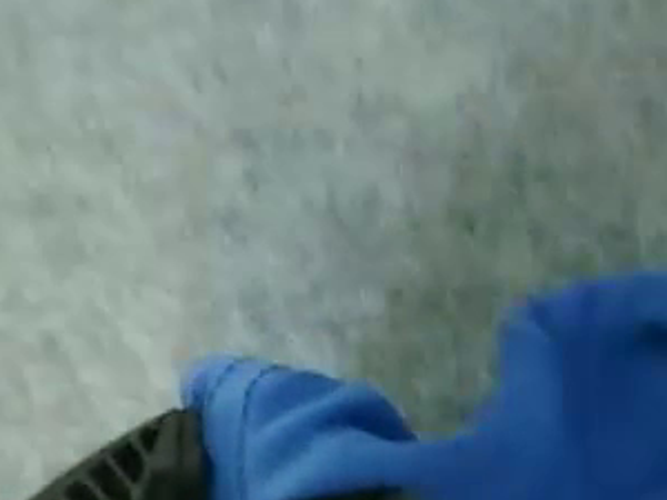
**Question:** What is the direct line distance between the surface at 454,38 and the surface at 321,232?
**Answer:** 5.9 centimeters

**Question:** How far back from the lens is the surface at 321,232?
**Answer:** 24.5 centimeters

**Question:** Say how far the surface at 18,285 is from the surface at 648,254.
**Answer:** 15.3 centimeters

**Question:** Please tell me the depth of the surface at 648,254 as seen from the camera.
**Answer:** 23.8 centimeters

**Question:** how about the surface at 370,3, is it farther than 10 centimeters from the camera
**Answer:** yes

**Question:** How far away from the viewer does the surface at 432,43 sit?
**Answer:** 25.5 centimeters

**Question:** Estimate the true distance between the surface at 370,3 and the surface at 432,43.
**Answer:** 1.9 centimeters

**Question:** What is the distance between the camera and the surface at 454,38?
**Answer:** 25.4 centimeters

